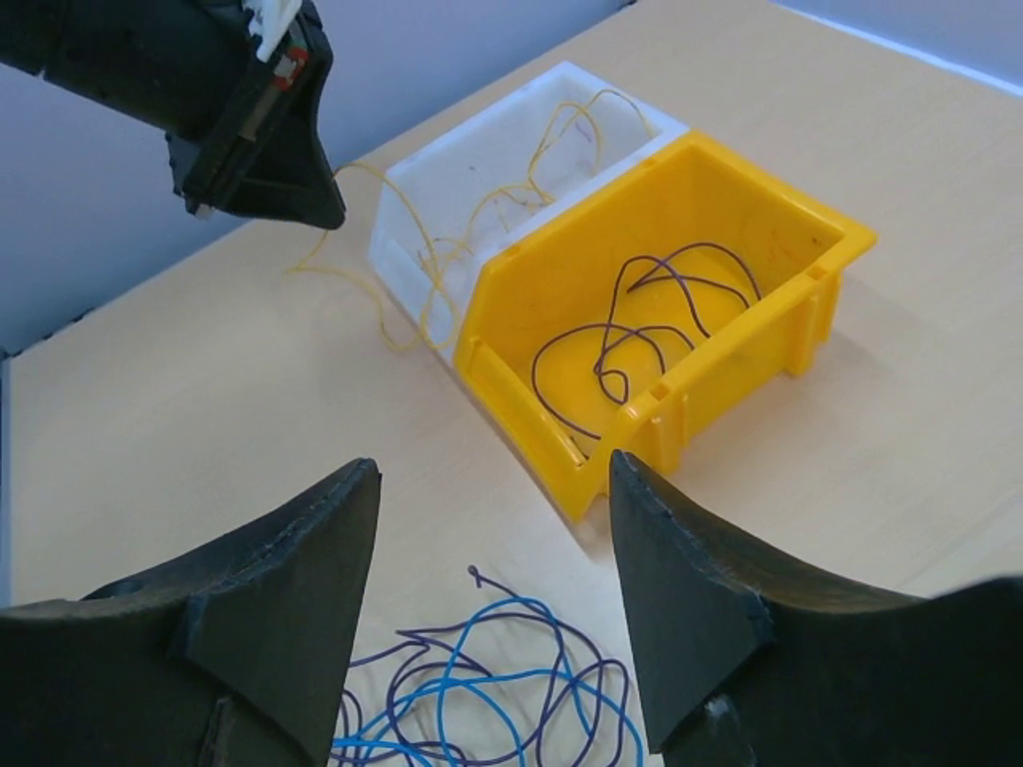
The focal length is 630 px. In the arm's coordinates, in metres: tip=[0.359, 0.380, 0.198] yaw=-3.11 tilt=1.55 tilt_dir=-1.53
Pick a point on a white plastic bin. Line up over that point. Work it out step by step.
White plastic bin: at (445, 179)
Going straight down, the gripper lands at: (591, 664)
Gap right in the picture ~ -0.062 m
Gap up in the picture ~ 0.279 m
Picture right, in the arm's axes = (cos(yaw), sin(yaw)) = (cos(-3.11), sin(-3.11)) = (-1.000, -0.032)
Picture up, in the arm's axes = (-sin(yaw), cos(yaw)) = (0.032, -1.000)
Move = gap right * picture right + gap up * picture up = -0.062 * (-1.000, -0.032) + 0.279 * (0.032, -1.000) = (0.071, -0.277) m
New position = tip + move = (0.359, 0.380) + (0.071, -0.277) = (0.430, 0.103) m
Distance to move = sqrt(0.071**2 + (-0.277)**2) = 0.286 m
Lined up before moving (within 0.02 m)? 0.286 >= 0.02, so no
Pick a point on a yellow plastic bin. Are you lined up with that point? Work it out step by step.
Yellow plastic bin: at (691, 195)
Going straight down, the gripper lands at: (591, 664)
Gap right in the picture ~ 0.084 m
Gap up in the picture ~ 0.231 m
Picture right, in the arm's axes = (cos(yaw), sin(yaw)) = (cos(-3.11), sin(-3.11)) = (-1.000, -0.032)
Picture up, in the arm's axes = (-sin(yaw), cos(yaw)) = (0.032, -1.000)
Move = gap right * picture right + gap up * picture up = 0.084 * (-1.000, -0.032) + 0.231 * (0.032, -1.000) = (-0.077, -0.234) m
New position = tip + move = (0.359, 0.380) + (-0.077, -0.234) = (0.282, 0.146) m
Distance to move = sqrt((-0.077)**2 + (-0.234)**2) = 0.246 m
Lined up (within 0.02 m)? 0.246 >= 0.02, so no
